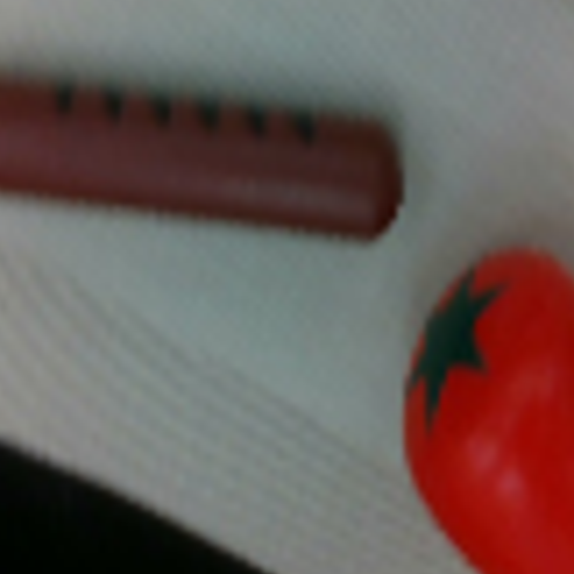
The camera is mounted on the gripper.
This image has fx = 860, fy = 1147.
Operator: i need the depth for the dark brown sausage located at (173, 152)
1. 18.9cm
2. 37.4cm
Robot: 1. 18.9cm
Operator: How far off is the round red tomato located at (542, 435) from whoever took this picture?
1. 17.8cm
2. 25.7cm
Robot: 1. 17.8cm
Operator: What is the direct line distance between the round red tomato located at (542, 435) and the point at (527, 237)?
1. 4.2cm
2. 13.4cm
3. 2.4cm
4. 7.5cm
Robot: 1. 4.2cm
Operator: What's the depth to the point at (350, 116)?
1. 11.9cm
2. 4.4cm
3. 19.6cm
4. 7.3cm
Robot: 3. 19.6cm
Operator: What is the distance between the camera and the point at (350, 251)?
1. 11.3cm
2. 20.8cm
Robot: 2. 20.8cm
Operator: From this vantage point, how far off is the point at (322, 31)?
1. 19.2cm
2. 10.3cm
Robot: 1. 19.2cm
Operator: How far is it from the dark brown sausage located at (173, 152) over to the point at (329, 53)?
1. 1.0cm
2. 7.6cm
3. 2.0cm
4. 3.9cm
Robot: 4. 3.9cm
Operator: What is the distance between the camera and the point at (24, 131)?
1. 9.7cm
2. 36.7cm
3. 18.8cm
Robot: 3. 18.8cm
